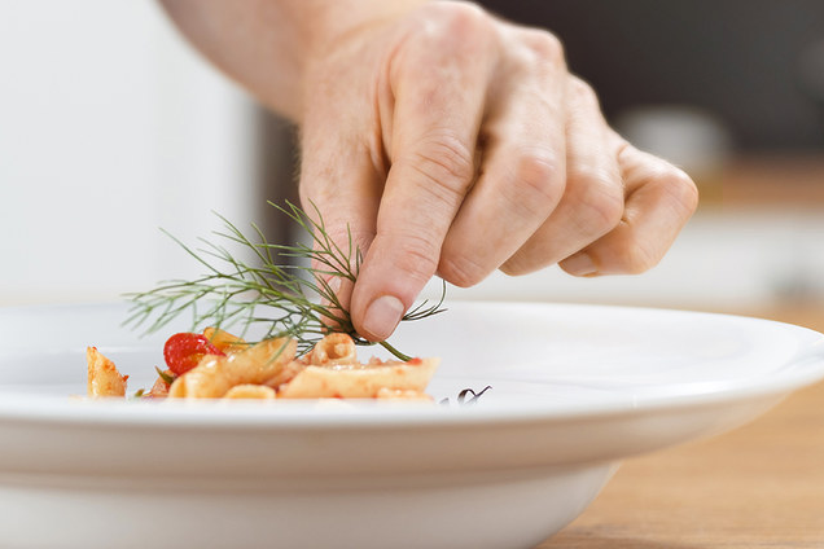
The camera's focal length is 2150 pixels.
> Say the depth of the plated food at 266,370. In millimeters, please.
The plated food at 266,370 sits about 551 mm away.
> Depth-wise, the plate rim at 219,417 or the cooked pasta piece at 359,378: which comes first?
The plate rim is nearer.
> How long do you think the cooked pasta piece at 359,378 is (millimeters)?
It comes to about 39 mm.
